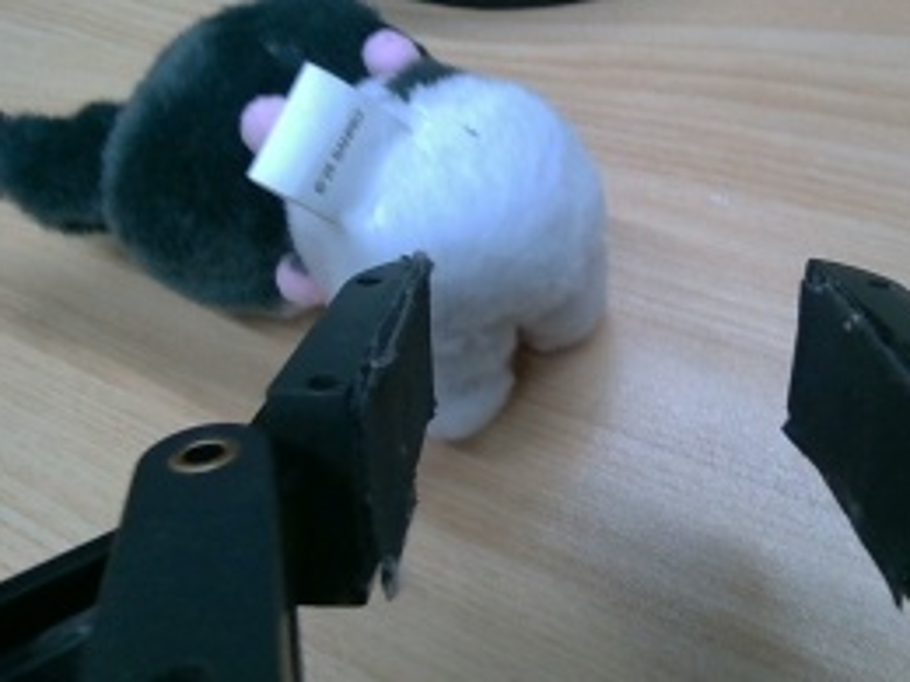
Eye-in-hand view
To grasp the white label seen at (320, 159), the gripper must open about 1.4 cm.
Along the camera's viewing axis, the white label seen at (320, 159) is 10.5 cm out.
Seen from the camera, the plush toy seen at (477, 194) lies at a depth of 11.0 cm.
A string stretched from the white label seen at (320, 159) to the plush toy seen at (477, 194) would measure 2.2 cm.
